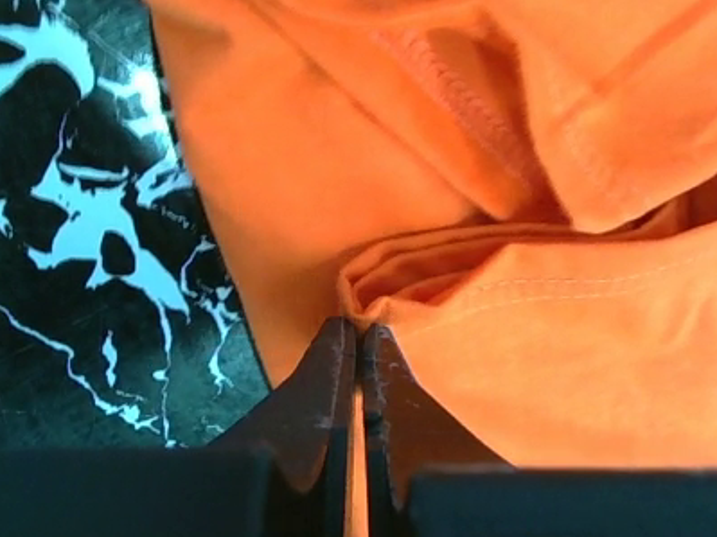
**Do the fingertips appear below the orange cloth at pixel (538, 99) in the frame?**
yes

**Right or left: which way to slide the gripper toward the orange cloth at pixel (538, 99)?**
right

